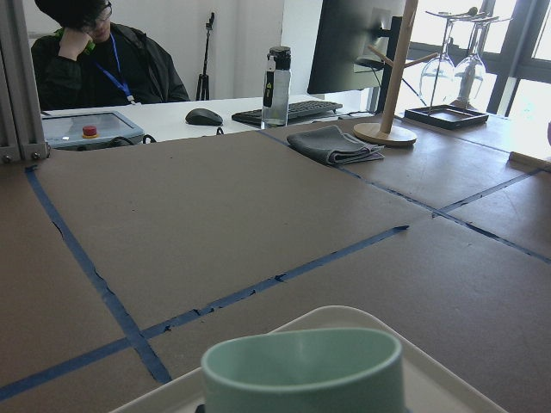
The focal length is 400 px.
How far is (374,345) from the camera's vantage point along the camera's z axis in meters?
0.167

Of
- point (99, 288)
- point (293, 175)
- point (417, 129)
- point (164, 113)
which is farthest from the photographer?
point (164, 113)

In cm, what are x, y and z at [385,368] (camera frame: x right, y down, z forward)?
(3.8, 5.6, 13.9)

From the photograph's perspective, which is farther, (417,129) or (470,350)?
(417,129)

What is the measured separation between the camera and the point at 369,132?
2.637ft

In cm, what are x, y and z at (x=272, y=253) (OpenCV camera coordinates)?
(-0.3, 4.4, 39.1)

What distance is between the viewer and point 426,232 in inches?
18.02

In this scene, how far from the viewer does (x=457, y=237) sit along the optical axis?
1.486 ft

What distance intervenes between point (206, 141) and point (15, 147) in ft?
0.945

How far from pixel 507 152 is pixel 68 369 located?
0.846 meters

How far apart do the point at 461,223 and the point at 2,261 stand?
1.593 ft

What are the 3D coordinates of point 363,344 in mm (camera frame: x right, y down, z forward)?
(37, 58, 170)

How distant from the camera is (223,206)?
473 millimetres

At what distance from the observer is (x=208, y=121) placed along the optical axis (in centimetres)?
117.8

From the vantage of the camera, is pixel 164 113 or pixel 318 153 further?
pixel 164 113

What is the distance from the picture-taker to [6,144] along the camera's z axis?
50.6 centimetres

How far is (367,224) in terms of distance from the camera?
463 mm

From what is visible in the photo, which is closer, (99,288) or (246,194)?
(99,288)

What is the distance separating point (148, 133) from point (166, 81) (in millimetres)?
678

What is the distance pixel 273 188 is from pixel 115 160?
0.781 ft

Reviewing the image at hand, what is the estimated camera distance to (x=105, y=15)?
137.7 centimetres

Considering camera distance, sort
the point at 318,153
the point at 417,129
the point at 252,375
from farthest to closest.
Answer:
the point at 417,129
the point at 318,153
the point at 252,375

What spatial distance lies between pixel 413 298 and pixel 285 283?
0.111 m
